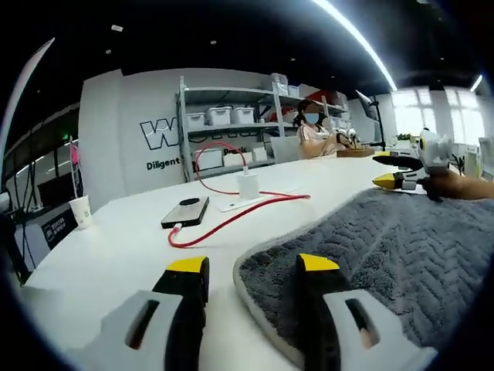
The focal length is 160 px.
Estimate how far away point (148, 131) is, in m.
2.017
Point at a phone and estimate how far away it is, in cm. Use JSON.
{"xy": [187, 212], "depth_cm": 30.0}
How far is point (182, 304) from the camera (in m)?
0.055
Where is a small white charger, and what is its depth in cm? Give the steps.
Pixel: (248, 181)
Endpoints: (238, 184), (257, 181)
Apparent size = √((257 − 238)² + (184 − 181)²) = 19 px
True size ≈ 4.5 cm
Depth = focal length × true size / apparent size = 160 × 4.5 / 19 = 37.9 cm
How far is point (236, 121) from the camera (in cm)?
215.2
